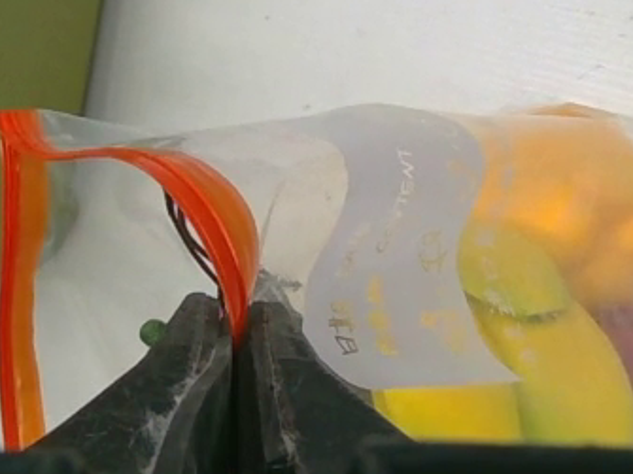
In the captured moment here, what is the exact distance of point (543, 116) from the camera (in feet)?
1.208

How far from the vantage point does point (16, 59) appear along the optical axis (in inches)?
17.89

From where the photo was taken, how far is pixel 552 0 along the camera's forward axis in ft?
1.304

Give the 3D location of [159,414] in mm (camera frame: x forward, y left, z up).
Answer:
(90, 18, -20)

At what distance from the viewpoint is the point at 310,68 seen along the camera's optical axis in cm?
45.5

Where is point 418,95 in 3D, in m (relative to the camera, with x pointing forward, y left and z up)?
(0.417, -0.051, 0.072)

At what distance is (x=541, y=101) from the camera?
0.387 meters

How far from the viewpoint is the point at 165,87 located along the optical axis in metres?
0.503

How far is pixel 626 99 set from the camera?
14.52 inches

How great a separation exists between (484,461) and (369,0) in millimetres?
436

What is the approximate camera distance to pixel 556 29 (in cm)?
39.2

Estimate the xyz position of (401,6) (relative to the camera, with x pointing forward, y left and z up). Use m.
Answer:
(0.437, -0.045, 0.123)

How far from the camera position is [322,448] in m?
0.081
